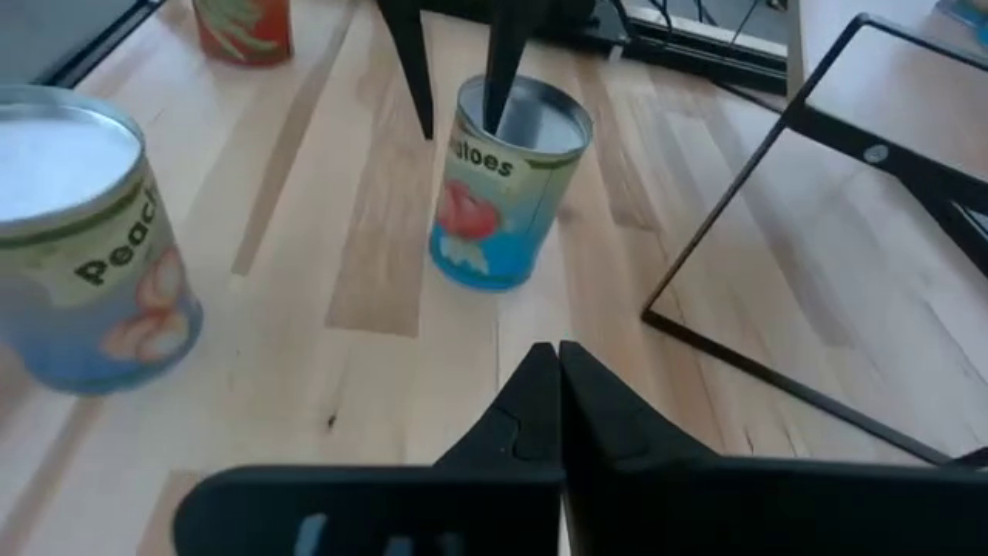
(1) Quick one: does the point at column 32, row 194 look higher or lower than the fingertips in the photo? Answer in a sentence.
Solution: In the photo, the point at column 32, row 194 appears higher than the fingertips.
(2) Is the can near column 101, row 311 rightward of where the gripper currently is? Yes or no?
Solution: no
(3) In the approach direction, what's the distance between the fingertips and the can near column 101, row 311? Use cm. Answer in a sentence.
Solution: Depth-wise, along the approach, the can near column 101, row 311 lies in front of the fingers by 6.5cm.
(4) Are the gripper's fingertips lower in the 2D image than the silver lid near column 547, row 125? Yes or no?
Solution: Yes.
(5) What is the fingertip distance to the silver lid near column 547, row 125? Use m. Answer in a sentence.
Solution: The separation between the fingertips and the silver lid near column 547, row 125 measures 0.164m.
